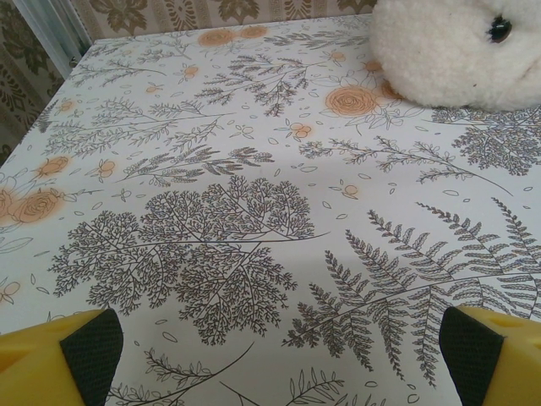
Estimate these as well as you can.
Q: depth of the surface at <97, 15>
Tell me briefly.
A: I'd estimate 15.7 in.
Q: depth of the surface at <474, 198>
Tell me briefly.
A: I'd estimate 7.6 in.
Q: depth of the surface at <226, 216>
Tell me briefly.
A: I'd estimate 8.0 in.
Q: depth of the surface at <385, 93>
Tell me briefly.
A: I'd estimate 10.4 in.
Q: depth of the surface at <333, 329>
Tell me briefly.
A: I'd estimate 6.1 in.
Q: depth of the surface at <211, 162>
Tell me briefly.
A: I'd estimate 9.2 in.
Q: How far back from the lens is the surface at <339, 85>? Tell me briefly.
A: Around 10.9 in.
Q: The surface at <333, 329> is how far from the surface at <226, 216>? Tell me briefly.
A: That's roughly 3.5 in.
